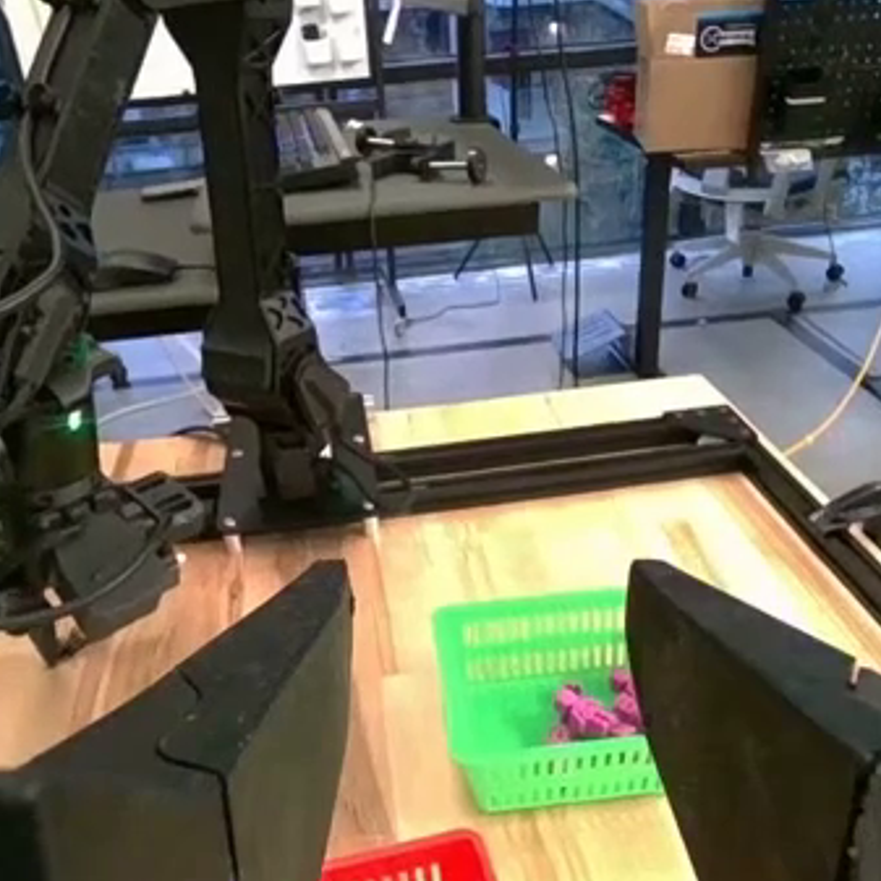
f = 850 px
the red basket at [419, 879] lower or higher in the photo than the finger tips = lower
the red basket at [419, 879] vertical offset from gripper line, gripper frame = 245 mm down
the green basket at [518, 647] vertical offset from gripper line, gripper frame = 229 mm down
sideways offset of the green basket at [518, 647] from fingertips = 46 mm to the right
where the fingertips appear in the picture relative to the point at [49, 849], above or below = above
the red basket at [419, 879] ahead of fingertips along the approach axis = 178 mm
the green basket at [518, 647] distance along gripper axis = 331 mm
